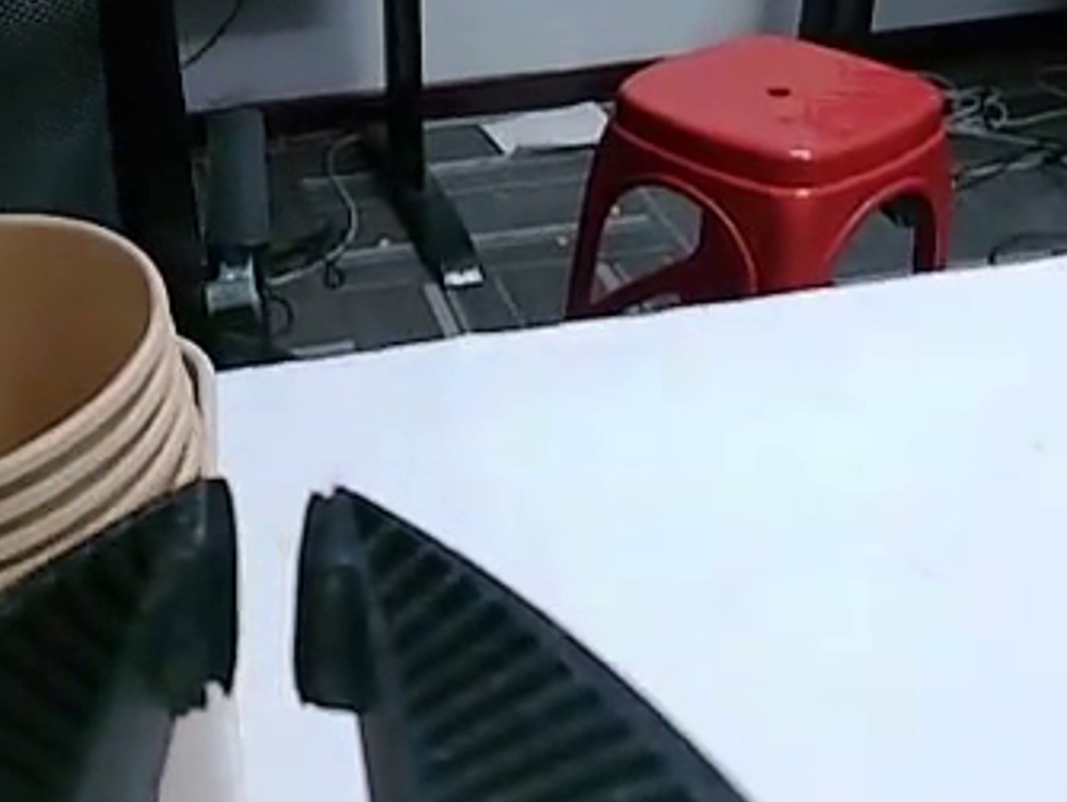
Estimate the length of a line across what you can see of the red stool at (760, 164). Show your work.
True size ≈ 33.3 cm
Edges: (589, 186), (947, 141)
Apparent size = √((947 - 589)² + (186 - 141)²) = 361 px
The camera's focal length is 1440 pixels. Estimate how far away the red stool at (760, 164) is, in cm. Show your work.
Distance = focal length × true size / apparent size = 1440 × 33.3 / 361 = 132.8 cm
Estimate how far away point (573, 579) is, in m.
0.426
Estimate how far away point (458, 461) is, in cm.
47.5
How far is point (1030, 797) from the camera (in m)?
0.353
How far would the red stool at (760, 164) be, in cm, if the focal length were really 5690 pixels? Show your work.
Distance = focal length × true size / apparent size = 5690 × 33.3 / 361 = 524.9 cm
